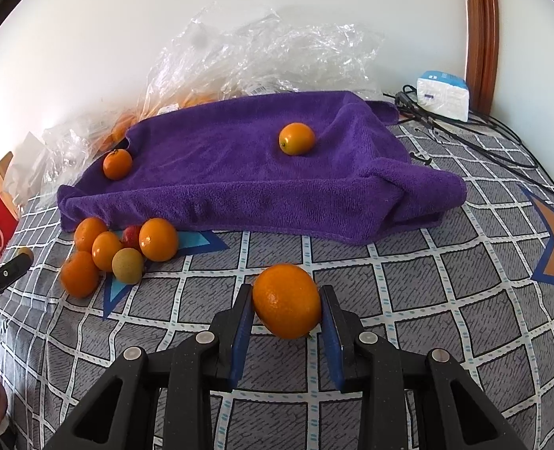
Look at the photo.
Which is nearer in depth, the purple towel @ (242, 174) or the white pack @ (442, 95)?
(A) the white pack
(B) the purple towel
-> B
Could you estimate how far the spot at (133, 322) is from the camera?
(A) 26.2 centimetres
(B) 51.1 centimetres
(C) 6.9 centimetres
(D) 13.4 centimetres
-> D
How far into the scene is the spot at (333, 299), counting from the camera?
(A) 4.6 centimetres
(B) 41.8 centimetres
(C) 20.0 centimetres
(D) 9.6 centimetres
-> D
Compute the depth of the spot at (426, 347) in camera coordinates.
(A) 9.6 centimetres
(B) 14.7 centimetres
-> A
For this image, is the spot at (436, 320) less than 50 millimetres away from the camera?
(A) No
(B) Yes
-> A
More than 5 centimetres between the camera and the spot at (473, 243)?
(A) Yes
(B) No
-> A
